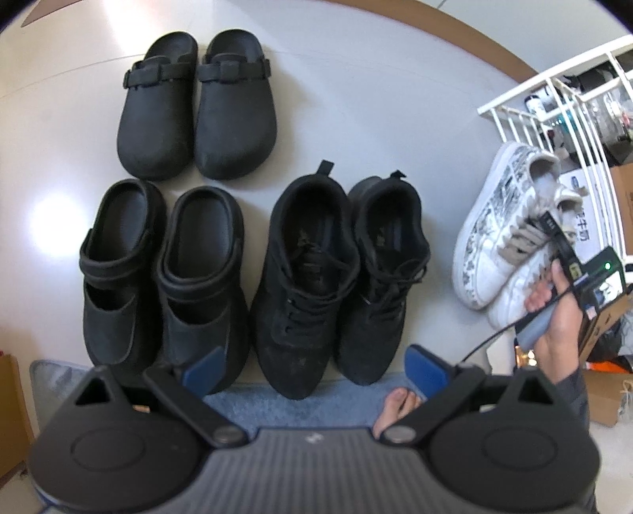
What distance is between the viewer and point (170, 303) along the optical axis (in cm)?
29.2

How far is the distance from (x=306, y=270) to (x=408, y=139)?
12.67 inches

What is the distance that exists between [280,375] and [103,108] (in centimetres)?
51.3

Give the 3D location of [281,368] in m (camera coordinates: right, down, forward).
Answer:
(-0.041, 0.111, 0.346)

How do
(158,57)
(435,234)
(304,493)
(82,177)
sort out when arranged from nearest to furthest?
(304,493) < (158,57) < (82,177) < (435,234)

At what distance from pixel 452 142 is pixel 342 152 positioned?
0.814 feet

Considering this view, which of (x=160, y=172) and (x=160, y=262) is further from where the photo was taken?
(x=160, y=172)

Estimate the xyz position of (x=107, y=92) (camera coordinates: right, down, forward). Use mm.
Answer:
(-358, -322, 329)

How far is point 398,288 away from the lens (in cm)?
33.0

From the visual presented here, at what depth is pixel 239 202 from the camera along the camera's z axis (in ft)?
1.268

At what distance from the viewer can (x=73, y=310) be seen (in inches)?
12.74

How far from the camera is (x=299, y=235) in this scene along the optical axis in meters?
0.368

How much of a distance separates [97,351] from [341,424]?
365 mm

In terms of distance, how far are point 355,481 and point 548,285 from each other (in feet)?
1.287

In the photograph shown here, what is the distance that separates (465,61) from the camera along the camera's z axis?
0.518 meters

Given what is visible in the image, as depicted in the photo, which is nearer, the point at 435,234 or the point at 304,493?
the point at 304,493

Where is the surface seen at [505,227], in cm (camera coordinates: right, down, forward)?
(25.1, -6.7, 32.1)

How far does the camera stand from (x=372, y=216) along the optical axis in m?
0.370

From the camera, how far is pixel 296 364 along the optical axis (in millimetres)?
344

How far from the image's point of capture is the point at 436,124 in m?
0.477

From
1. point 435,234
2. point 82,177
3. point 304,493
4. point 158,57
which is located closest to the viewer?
point 304,493

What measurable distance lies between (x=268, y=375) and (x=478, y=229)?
0.349m

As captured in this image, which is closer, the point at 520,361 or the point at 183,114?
the point at 183,114
